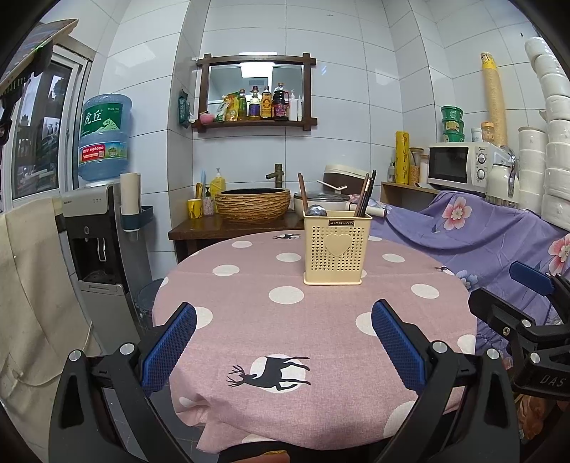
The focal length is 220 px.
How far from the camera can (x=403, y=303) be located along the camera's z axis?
0.39 meters

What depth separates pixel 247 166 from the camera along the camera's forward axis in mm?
1312

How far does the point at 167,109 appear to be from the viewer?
79.1 centimetres

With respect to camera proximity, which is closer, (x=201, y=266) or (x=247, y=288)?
(x=247, y=288)

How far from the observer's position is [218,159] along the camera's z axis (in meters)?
1.27

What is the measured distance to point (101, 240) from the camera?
66.7 centimetres

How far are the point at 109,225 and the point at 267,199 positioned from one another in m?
0.69

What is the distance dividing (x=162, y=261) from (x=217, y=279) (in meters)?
0.69

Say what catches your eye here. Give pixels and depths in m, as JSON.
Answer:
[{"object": "microwave", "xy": [460, 166], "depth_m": 0.793}, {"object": "woven basin", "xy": [253, 205], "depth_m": 0.954}, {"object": "cream utensil holder", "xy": [337, 248], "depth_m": 0.449}, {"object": "metal spoon bowl", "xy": [316, 210], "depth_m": 0.459}, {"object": "brown handle", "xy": [303, 192], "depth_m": 0.484}]

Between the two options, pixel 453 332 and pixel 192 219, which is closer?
pixel 453 332

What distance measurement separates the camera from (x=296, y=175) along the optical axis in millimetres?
1366

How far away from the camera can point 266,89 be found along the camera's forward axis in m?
1.12

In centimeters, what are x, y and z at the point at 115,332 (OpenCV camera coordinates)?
(-84.1, 46.2, 77.3)

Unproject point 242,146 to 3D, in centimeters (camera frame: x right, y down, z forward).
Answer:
(-26.3, -58.5, 127.0)

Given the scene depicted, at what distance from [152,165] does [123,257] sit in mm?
451

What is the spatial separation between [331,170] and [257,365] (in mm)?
1126

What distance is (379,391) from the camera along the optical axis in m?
0.21
